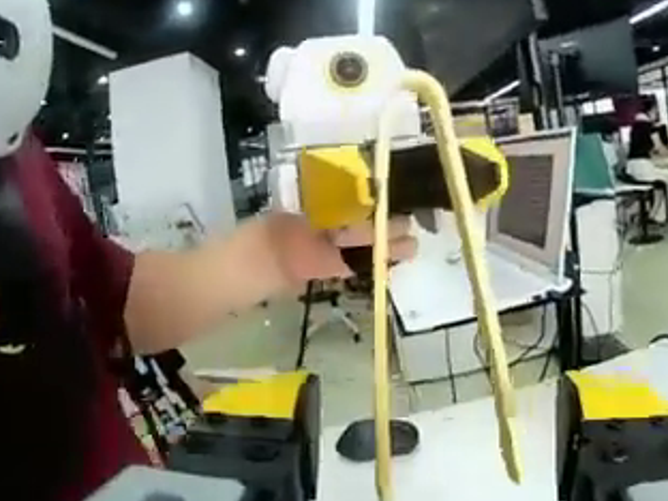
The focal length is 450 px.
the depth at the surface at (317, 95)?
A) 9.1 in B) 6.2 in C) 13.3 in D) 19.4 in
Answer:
A
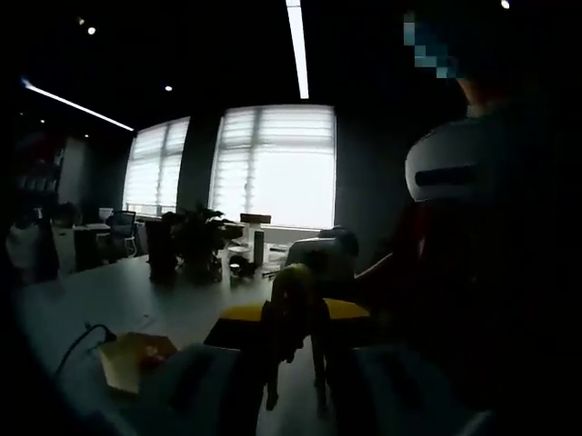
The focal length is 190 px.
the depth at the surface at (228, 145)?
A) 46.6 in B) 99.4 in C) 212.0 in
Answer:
B
